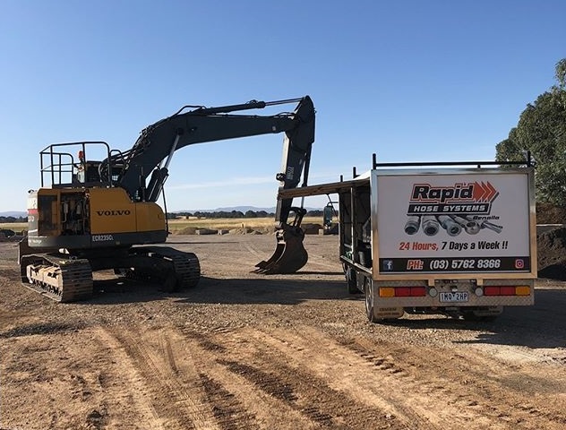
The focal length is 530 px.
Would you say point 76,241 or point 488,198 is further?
point 76,241

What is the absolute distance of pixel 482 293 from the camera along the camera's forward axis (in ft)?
27.7

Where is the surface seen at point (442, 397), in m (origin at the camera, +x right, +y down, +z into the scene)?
(1.72, 1.96, 5.71)

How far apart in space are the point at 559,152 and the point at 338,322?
1706cm

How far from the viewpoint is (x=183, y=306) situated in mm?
11703

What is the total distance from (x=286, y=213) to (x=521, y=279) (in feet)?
31.3

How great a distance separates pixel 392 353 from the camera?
24.6 ft

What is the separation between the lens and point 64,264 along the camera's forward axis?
41.9ft

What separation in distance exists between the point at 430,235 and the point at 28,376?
20.1 feet

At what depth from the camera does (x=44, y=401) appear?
5914mm

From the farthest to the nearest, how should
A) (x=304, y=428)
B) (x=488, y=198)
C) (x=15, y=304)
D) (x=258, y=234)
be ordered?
(x=258, y=234)
(x=15, y=304)
(x=488, y=198)
(x=304, y=428)

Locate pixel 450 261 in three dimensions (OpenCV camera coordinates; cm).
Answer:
(267, 73, 847)

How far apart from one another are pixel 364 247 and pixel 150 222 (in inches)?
252

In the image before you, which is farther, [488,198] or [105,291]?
[105,291]

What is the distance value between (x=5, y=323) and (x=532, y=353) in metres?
9.47

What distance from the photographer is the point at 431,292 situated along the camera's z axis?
8461mm

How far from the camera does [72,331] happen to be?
31.4 feet

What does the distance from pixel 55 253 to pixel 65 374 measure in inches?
350

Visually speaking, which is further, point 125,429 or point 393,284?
point 393,284

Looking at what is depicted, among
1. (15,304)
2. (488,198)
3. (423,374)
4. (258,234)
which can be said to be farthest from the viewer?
(258,234)

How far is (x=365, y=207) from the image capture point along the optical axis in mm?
11406

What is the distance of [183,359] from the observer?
7469 millimetres

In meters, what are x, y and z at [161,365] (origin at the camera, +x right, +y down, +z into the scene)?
(-1.65, 2.04, 7.23)
